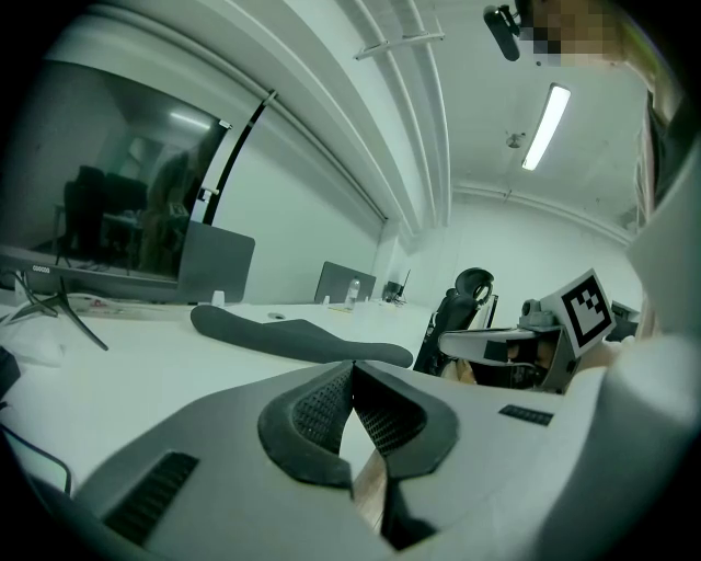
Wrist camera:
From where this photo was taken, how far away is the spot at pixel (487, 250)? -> about 2.215 meters
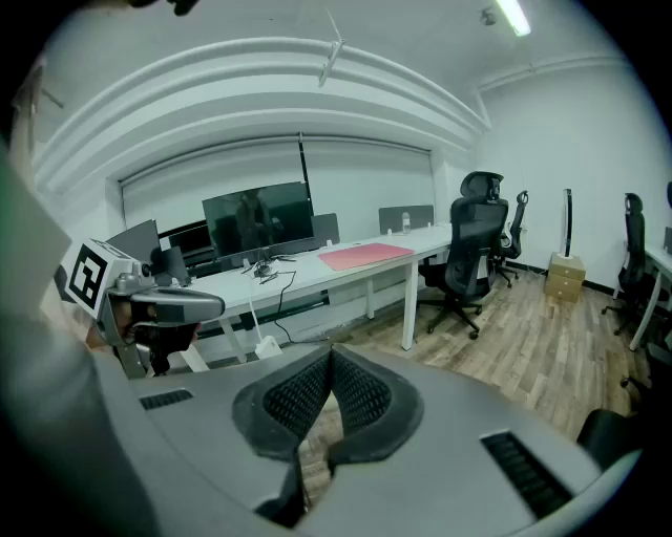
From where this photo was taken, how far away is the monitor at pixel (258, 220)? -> about 0.858 meters
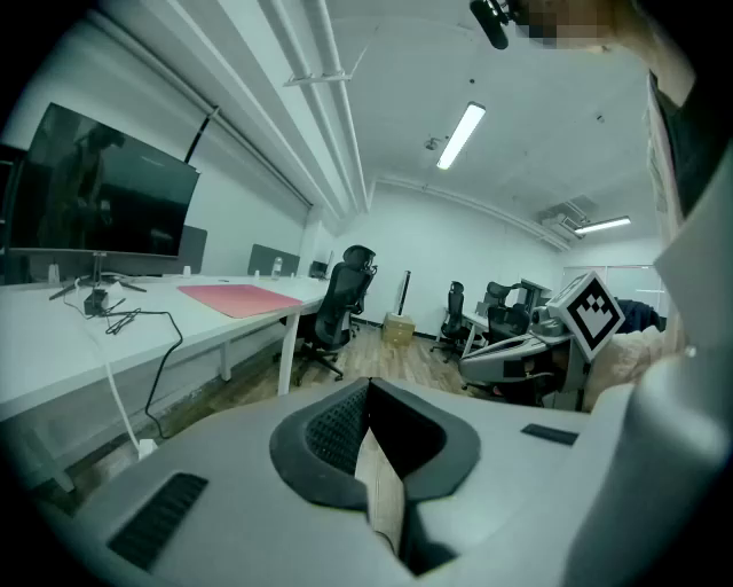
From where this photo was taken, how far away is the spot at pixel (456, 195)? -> about 2.845 meters
